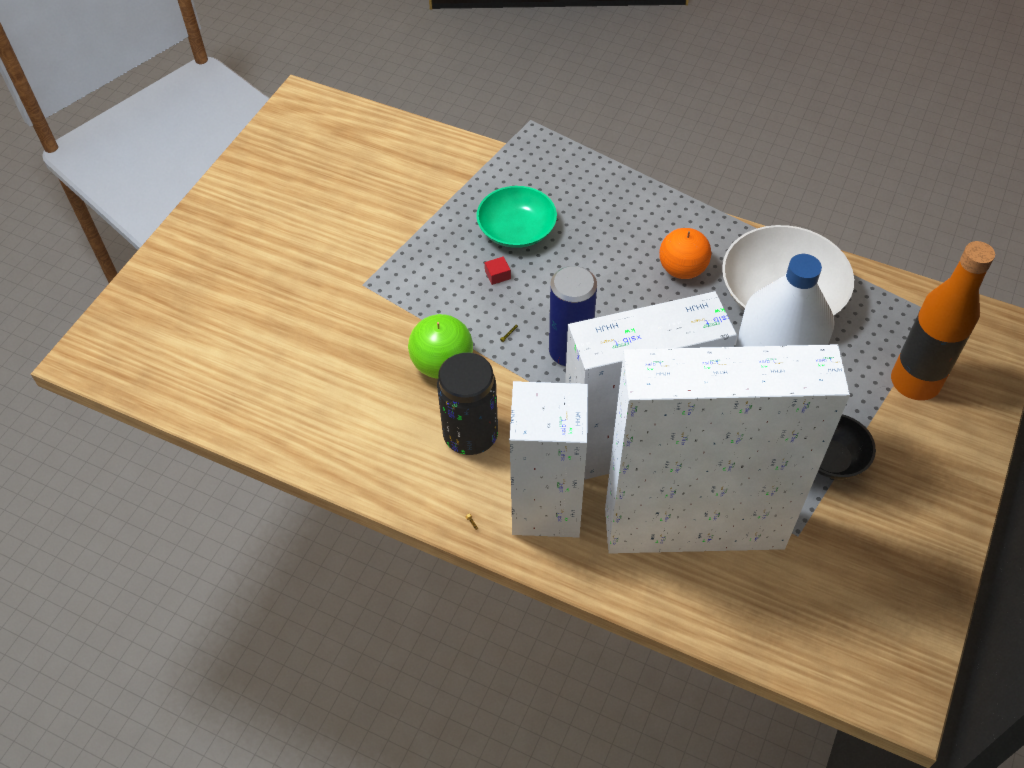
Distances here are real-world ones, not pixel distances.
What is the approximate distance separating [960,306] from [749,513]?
12.77 inches

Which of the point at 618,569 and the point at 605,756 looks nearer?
the point at 618,569

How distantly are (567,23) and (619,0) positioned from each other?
0.173 metres

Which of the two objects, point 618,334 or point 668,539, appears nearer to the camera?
point 618,334

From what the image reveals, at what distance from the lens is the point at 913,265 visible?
2680mm

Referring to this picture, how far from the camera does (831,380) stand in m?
0.976

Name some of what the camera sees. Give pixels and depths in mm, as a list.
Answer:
- block (497, 270): 1423 mm

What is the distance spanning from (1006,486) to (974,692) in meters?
0.324

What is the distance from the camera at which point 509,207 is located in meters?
1.502

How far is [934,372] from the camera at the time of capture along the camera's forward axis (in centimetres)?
127.7

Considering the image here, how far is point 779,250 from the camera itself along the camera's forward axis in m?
1.433

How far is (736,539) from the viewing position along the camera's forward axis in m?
1.193

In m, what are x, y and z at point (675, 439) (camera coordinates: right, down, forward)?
(0.150, 0.051, 1.023)

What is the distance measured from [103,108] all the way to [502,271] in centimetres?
204.5

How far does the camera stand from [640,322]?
3.667 feet

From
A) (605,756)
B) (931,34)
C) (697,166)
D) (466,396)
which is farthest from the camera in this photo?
(931,34)

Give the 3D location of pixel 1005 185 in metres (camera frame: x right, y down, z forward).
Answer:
(1.253, -0.504, 2.827)

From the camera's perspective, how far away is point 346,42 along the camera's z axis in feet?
10.433
